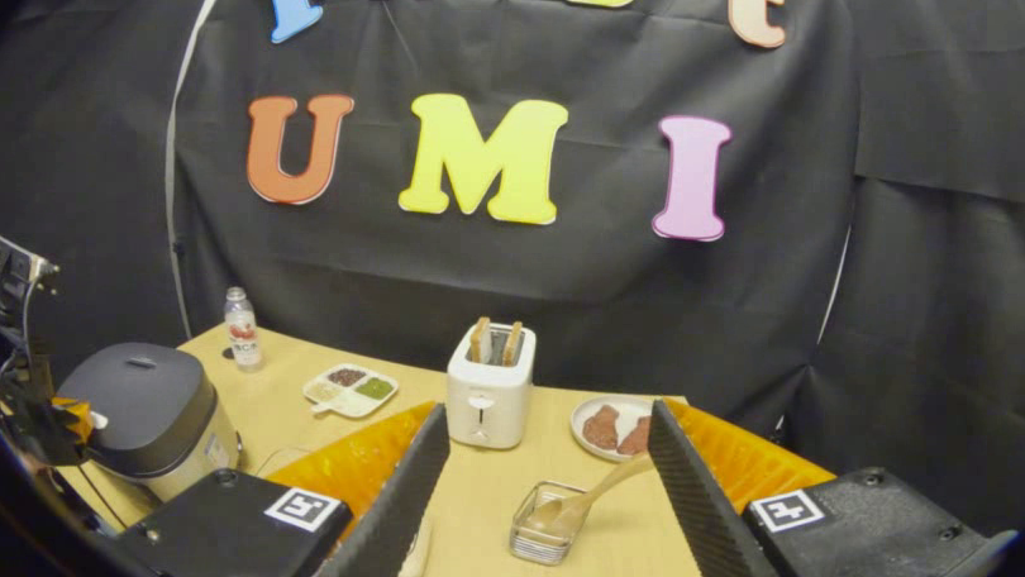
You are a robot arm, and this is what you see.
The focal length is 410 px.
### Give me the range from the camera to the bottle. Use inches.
24.5in.

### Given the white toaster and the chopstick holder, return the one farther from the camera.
The white toaster.

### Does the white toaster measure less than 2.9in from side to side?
No.

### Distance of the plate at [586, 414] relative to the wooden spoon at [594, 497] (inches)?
13.5in.

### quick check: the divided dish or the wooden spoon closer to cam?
The wooden spoon.

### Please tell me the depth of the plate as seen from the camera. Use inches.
27.9in.

